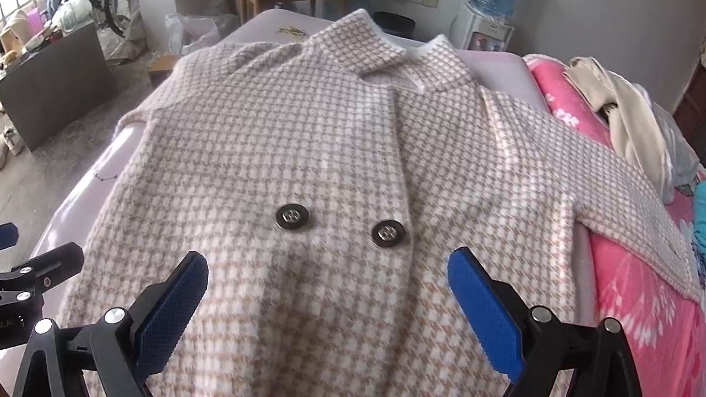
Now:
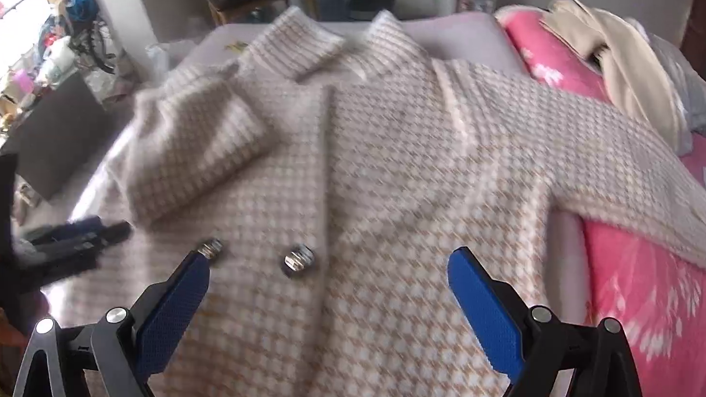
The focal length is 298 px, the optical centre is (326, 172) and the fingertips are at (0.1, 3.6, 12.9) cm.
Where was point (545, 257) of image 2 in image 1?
[571, 255]
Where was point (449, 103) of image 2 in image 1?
[494, 125]
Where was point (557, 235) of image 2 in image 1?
[576, 241]
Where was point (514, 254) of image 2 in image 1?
[548, 250]
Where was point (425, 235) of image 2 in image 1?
[485, 226]
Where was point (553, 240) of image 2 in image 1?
[575, 244]
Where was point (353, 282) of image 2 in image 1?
[435, 257]
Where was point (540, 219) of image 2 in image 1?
[568, 225]
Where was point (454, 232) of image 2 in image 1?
[508, 226]
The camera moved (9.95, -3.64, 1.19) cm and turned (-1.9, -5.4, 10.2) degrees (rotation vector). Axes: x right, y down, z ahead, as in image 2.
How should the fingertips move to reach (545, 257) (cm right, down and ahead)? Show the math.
In image 1: (571, 255)
Lens distortion: too large to triangulate
Depth ≈ 17.4 cm
Right of the camera ≈ 16.6 cm
Down from the camera ≈ 6.5 cm
Offset = (right, down, depth) - fingertips = (16.6, 6.5, 17.4) - (0.1, 3.6, 12.9) = (16.5, 2.9, 4.5) cm
Between the fingers? no
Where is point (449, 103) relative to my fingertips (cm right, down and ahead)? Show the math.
In image 1: (494, 125)
Lens distortion: too large to triangulate
Depth ≈ 31.1 cm
Right of the camera ≈ 13.9 cm
Down from the camera ≈ -7.8 cm
Offset = (right, down, depth) - fingertips = (13.9, -7.8, 31.1) - (0.1, 3.6, 12.9) = (13.8, -11.4, 18.2) cm
Between the fingers? no
